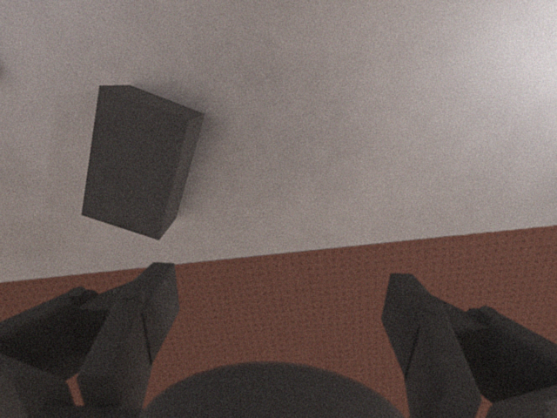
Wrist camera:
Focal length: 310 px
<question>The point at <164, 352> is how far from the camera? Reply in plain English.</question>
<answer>Along the camera's viewing axis, the point at <164, 352> is 137.7 centimetres out.</answer>
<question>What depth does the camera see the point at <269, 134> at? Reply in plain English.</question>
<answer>The z-distance from the camera to the point at <269, 134> is 23.3 centimetres.</answer>
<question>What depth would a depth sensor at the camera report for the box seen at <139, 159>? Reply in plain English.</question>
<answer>The distance from the camera to the box seen at <139, 159> comes out to 20.0 centimetres.</answer>
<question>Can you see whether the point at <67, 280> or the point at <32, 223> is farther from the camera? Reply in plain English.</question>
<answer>Comparing the point at <32, 223> and the point at <67, 280>, the more distant object is the point at <67, 280>.</answer>
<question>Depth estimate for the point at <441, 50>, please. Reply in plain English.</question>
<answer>The depth at the point at <441, 50> is 20.9 centimetres.</answer>
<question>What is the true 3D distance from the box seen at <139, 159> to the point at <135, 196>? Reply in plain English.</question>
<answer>Between the box seen at <139, 159> and the point at <135, 196>, the distance is 2.7 centimetres.</answer>
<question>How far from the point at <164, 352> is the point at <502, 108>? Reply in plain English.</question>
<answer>As the crow flies, the point at <502, 108> to the point at <164, 352> is 151.9 centimetres.</answer>
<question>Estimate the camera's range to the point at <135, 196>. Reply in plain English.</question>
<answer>The camera sees the point at <135, 196> at a depth of 21.0 centimetres.</answer>
